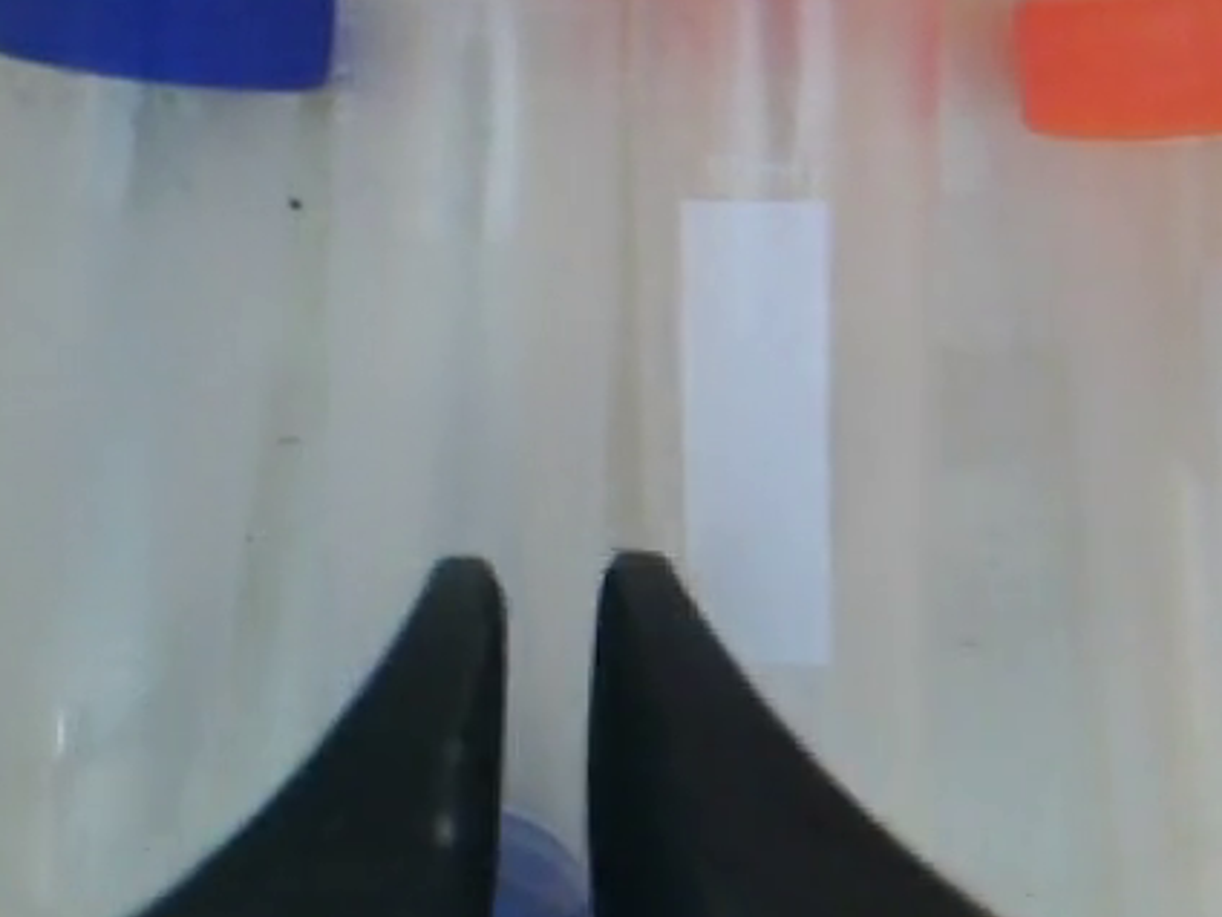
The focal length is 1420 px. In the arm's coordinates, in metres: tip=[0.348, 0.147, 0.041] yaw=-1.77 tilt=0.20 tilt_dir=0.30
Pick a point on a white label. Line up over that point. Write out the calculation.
White label: at (753, 258)
Spot straight below the gripper: (576, 540)
Offset right in the picture ≈ 0.016 m
Offset up in the picture ≈ 0.031 m
Picture right, in the arm's axes = (cos(yaw), sin(yaw)) = (cos(-1.77), sin(-1.77)) = (-0.198, -0.980)
Picture up, in the arm's axes = (-sin(yaw), cos(yaw)) = (0.980, -0.198)
Move = offset right × picture right + offset up × picture up = 0.016 × (-0.198, -0.980) + 0.031 × (0.980, -0.198) = (0.027, -0.022) m
New position = tip + move = (0.348, 0.147) + (0.027, -0.022) = (0.375, 0.125) m
Length of the move = √(0.027² + (-0.022)²) = 0.035 m
Lined up before the move (within 0.02 m)? 0.035 ≥ 0.02, so no
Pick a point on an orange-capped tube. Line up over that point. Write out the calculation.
Orange-capped tube: at (791, 99)
Spot straight below the gripper: (576, 540)
Offset right in the picture ≈ 0.019 m
Offset up in the picture ≈ 0.046 m
Picture right, in the arm's axes = (cos(yaw), sin(yaw)) = (cos(-1.77), sin(-1.77)) = (-0.198, -0.980)
Picture up, in the arm's axes = (-sin(yaw), cos(yaw)) = (0.980, -0.198)
Move = offset right × picture right + offset up × picture up = 0.019 × (-0.198, -0.980) + 0.046 × (0.980, -0.198) = (0.041, -0.028) m
New position = tip + move = (0.348, 0.147) + (0.041, -0.028) = (0.389, 0.119) m
Length of the move = √(0.041² + (-0.028)²) = 0.050 m
Lined up before the move (within 0.02 m)? 0.050 ≥ 0.02, so no
